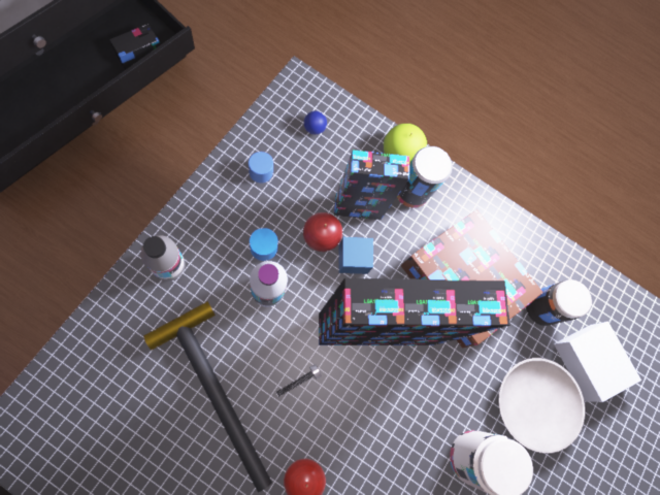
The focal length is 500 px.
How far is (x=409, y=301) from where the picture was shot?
0.575 metres

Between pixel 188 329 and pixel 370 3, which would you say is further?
pixel 370 3

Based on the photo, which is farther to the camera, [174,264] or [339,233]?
[339,233]

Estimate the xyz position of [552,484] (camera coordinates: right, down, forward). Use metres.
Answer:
(0.361, 0.385, 0.815)

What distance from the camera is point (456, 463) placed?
2.539ft

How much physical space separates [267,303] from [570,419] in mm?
536

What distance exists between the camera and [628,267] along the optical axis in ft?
5.594

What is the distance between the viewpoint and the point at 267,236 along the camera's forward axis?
2.708 ft

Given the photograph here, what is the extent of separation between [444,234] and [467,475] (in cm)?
37.1

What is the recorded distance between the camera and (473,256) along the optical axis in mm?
832

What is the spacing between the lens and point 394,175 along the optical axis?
72.4 centimetres

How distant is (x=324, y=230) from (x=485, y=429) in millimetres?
421

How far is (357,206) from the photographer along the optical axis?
0.845 metres

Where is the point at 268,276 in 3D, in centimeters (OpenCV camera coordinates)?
(-8.8, 4.2, 71.9)

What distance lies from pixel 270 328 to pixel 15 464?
1.354ft

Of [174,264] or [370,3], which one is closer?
[174,264]

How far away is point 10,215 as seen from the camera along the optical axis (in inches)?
58.66

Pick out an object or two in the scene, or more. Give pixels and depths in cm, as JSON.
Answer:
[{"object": "bottle", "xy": [268, 284], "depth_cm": 71.7}, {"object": "box", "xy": [411, 311], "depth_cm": 57.2}, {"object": "jar", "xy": [491, 463], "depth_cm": 69.5}]
